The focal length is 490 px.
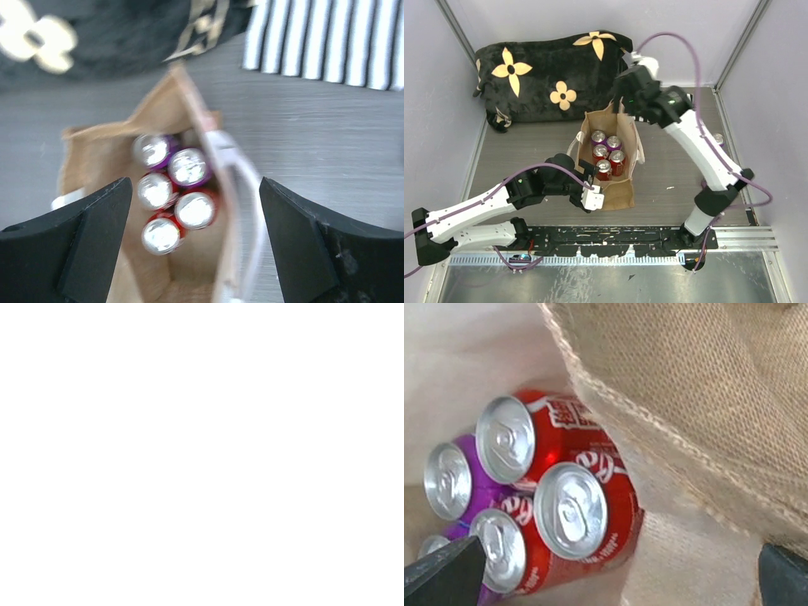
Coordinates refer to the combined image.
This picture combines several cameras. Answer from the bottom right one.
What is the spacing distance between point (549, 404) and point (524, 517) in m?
0.070

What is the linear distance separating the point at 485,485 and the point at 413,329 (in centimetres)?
10.3

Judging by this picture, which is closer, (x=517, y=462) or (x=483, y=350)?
(x=517, y=462)

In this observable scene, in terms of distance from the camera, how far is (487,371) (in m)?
0.343

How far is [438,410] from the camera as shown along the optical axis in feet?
1.165

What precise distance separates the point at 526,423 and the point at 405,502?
0.158 m

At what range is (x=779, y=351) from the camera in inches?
11.16

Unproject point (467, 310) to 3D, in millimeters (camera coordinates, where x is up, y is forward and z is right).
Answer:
(80, 285, -77)

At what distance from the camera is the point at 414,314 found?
28.0cm

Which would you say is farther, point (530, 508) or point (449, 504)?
point (449, 504)

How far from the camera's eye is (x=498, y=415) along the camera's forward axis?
12.08 inches

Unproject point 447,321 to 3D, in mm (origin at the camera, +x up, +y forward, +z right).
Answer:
(75, 290, -90)

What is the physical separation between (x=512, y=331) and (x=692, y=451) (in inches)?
7.99

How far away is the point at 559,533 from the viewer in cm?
27.5

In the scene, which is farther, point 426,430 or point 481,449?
point 426,430

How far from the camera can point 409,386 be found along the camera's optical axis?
32.9cm

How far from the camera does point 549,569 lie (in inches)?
11.86
